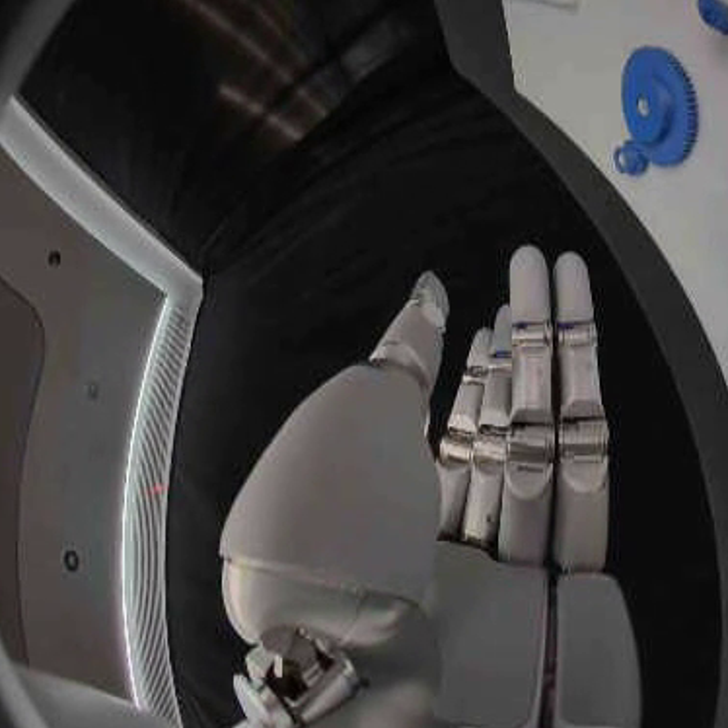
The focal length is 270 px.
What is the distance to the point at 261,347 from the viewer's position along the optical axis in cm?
111.9

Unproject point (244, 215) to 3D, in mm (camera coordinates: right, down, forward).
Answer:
(-724, -704, 1435)

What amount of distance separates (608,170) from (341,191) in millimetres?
1101

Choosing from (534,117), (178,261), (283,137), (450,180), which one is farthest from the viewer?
(178,261)

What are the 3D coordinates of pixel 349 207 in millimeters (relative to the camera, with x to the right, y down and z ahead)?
(-70, -505, 1017)

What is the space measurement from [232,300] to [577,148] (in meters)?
1.573

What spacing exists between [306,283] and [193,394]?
3.347 ft

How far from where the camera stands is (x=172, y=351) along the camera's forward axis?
1616mm

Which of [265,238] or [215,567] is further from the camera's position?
[265,238]

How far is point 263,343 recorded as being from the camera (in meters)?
1.117

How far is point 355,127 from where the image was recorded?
1046 mm

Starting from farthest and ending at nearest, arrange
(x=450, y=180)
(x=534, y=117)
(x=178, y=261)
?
(x=178, y=261) → (x=450, y=180) → (x=534, y=117)

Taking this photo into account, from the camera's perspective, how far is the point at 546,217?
557 millimetres

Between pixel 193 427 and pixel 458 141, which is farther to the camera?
pixel 193 427

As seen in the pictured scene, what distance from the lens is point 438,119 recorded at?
0.883 m

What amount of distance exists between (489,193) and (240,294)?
4.107 feet

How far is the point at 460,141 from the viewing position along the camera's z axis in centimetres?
79.6

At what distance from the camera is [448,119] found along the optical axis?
0.854 meters

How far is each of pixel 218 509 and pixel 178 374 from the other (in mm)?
943

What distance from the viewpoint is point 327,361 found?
0.866 meters

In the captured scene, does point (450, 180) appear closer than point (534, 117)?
No

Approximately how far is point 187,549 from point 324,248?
1.464 meters

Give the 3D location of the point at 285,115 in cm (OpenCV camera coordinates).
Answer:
(-38.4, -89.4, 100.4)
